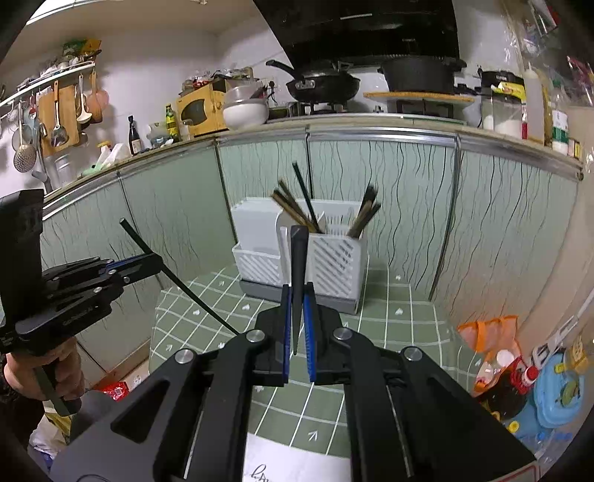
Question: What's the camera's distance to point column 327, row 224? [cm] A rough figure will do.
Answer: 41

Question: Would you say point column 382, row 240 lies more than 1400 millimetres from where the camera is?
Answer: no

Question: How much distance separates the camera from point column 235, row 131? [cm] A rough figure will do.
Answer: 81

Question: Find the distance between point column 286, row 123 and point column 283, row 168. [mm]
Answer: 162

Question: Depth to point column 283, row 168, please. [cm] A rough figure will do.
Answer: 77

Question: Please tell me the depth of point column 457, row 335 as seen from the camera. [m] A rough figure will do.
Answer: 0.31

